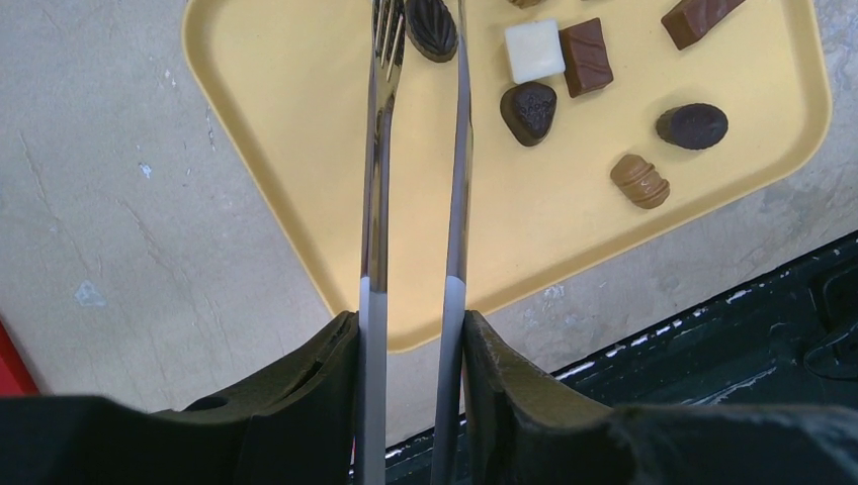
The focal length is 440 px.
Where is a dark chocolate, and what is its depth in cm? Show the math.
Pixel: (528, 101)
Endpoints: (518, 140), (534, 82)
Apparent size = √((534 − 518)² + (140 − 82)²) = 60 px
Real size ≈ 3.1 cm
Depth = focal length × real size / apparent size = 440 × 3.1 / 60 = 22.7 cm
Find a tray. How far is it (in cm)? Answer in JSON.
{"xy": [275, 53], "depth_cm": 22.7}
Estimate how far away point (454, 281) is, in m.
0.145
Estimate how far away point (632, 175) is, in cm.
24.3
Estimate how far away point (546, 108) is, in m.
0.227
